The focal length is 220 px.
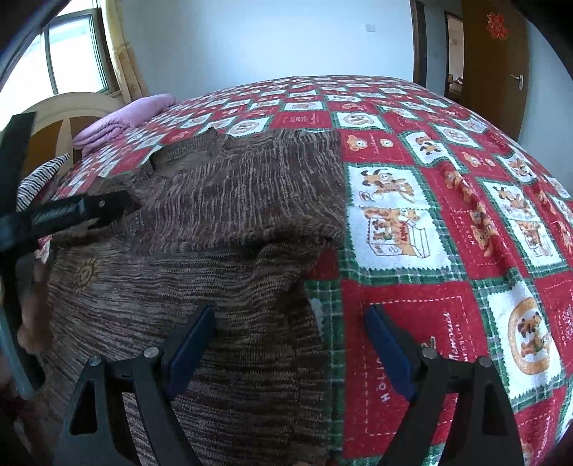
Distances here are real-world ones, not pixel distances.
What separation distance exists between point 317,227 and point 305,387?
94 mm

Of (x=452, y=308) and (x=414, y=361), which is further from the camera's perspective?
(x=452, y=308)

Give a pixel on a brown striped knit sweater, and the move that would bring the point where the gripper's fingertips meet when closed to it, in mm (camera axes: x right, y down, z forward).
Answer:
(233,222), offset (-43, -54, 32)

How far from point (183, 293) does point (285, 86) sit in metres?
0.82

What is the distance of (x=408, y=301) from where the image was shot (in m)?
0.11

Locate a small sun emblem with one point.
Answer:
(84, 274)

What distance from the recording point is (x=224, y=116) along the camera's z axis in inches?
18.14

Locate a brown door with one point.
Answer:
[494,65]

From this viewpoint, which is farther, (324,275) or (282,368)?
(324,275)

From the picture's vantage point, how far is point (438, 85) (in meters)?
2.35

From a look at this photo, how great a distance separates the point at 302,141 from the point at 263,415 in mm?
245

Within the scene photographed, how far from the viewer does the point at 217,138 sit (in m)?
0.28

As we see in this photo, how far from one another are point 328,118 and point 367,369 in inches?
13.92

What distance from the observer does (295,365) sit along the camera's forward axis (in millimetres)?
92

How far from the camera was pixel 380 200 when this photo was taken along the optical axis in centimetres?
17.1

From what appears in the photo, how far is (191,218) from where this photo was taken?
0.579 feet

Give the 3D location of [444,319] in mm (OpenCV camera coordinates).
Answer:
(89, 42, 98)

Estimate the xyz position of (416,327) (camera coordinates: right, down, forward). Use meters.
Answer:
(0.069, 0.044, 0.099)

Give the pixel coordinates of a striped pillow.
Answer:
(39, 179)

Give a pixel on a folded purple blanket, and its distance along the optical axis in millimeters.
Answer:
[125,120], 690 millimeters

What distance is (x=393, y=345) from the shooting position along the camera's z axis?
0.244ft

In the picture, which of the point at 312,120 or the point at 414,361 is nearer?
the point at 414,361
